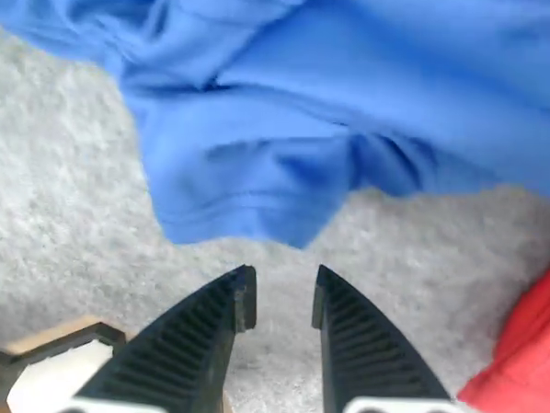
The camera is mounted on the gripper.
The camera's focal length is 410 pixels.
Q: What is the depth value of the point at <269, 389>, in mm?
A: Around 209 millimeters.
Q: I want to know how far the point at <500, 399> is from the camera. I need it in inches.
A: Roughly 6.2 inches.
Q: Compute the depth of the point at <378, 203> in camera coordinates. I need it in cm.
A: It's 15.5 centimeters away.
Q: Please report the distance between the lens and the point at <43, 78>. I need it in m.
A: Roughly 0.142 meters from the viewpoint.
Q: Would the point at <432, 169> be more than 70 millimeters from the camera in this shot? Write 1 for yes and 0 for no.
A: 1
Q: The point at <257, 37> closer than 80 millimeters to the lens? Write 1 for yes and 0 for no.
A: 0
